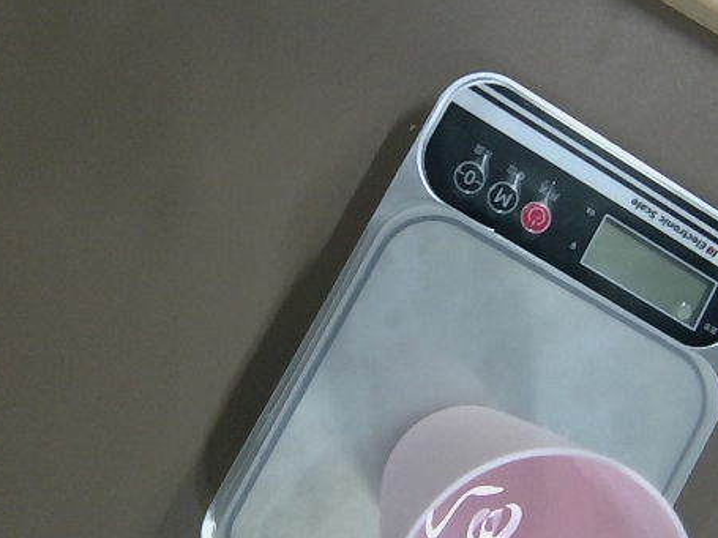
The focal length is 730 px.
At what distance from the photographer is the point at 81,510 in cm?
27.8

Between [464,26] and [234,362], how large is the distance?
0.16 metres

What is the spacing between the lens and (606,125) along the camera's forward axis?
11.36 inches

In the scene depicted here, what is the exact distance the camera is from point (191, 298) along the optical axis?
276 millimetres

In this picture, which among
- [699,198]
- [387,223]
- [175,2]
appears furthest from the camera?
[699,198]

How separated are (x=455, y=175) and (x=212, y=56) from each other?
0.10 meters

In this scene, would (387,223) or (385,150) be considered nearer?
(387,223)

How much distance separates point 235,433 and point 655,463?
0.507 feet

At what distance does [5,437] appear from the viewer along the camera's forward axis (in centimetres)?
27.3

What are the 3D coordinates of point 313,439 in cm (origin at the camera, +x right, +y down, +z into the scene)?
(-1.5, 5.6, 24.7)

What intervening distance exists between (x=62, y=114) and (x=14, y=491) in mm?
136

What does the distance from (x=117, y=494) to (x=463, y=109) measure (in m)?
0.19

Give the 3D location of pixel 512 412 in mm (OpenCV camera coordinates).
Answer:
(53, 50, 254)

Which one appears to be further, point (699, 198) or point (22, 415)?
point (699, 198)

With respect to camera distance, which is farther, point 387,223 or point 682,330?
point 682,330

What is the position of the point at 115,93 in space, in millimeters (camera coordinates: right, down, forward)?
(-87, -63, 268)

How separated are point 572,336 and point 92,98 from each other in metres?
0.19

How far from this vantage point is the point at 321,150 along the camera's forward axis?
277 mm

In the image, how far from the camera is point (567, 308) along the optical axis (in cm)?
25.5

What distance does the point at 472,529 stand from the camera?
232 mm

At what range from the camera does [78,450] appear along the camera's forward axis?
0.28 meters

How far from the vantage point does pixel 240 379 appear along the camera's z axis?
28.0cm

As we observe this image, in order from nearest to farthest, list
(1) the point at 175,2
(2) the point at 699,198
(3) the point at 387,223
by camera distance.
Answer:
(3) the point at 387,223
(1) the point at 175,2
(2) the point at 699,198
